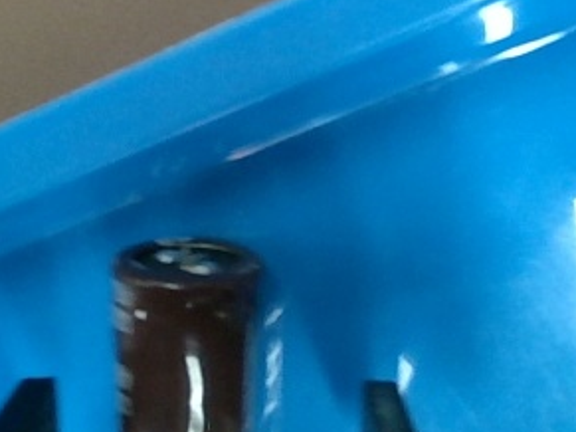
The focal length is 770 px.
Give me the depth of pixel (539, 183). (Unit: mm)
151 mm
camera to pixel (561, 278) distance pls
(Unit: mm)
155 mm
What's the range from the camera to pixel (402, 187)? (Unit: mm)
155 mm
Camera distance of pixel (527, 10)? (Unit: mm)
139 mm
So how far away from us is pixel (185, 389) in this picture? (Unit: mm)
140 mm
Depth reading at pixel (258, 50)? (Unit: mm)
124 mm
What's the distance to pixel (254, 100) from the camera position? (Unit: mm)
126 mm
